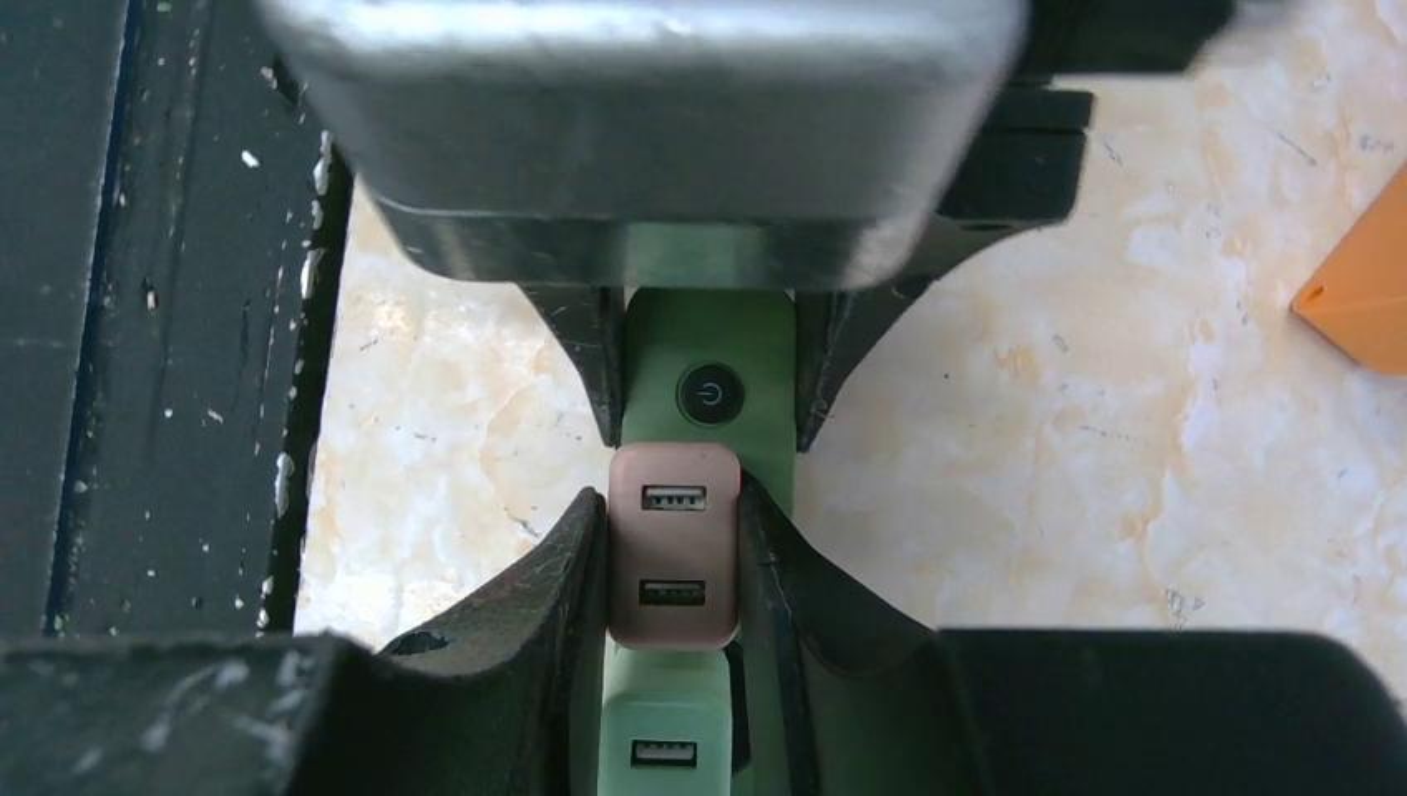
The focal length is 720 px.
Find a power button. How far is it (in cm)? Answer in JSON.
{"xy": [710, 385], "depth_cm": 18.4}
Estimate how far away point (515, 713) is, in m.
0.05
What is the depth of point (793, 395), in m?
0.19
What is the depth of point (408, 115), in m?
0.04
